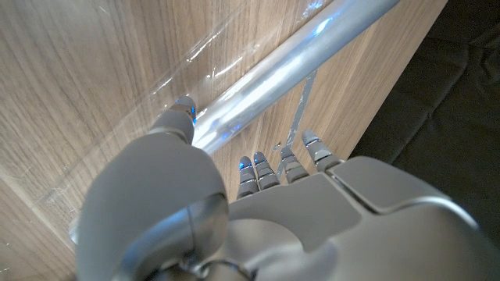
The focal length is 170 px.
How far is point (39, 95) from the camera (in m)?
0.145
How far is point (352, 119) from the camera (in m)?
0.390
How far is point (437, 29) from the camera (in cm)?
34.4
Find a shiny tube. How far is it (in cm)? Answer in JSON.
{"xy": [348, 16], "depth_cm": 19.0}
